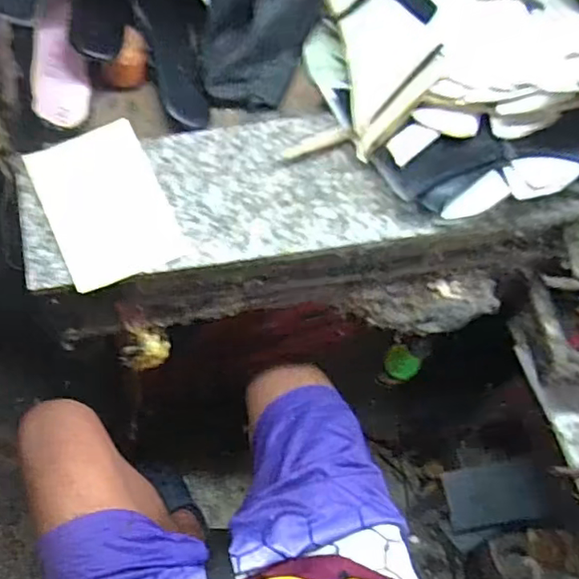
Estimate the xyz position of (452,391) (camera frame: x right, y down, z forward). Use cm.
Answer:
(28.4, 20.0, 111.2)

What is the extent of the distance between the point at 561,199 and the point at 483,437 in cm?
53.8

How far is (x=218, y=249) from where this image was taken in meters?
0.60

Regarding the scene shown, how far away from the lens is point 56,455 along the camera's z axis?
0.59 metres

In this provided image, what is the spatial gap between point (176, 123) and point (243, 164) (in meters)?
0.09

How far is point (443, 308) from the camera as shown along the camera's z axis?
0.70 metres

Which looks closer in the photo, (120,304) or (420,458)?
(120,304)

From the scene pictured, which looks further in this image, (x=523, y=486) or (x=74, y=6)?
(x=523, y=486)

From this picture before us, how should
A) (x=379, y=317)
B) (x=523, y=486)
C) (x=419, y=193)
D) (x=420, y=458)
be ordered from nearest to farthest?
(x=419, y=193), (x=379, y=317), (x=523, y=486), (x=420, y=458)

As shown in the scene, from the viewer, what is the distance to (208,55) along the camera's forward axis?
2.197 feet

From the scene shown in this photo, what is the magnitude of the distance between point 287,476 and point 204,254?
28.5 cm

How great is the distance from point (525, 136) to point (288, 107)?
0.782ft

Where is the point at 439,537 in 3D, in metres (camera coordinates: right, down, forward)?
(0.284, 0.489, 1.118)

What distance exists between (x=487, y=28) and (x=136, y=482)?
63.4 centimetres

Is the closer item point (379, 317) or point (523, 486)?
point (379, 317)

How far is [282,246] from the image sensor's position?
610 mm

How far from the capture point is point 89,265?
56.5cm

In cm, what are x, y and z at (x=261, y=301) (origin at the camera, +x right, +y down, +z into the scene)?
(-3.8, 1.9, 66.9)

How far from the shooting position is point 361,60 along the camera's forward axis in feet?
2.11

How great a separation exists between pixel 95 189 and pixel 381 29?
31.9cm

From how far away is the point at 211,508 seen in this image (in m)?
1.06

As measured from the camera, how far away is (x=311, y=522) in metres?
0.61

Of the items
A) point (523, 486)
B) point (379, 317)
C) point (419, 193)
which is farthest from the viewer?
point (523, 486)
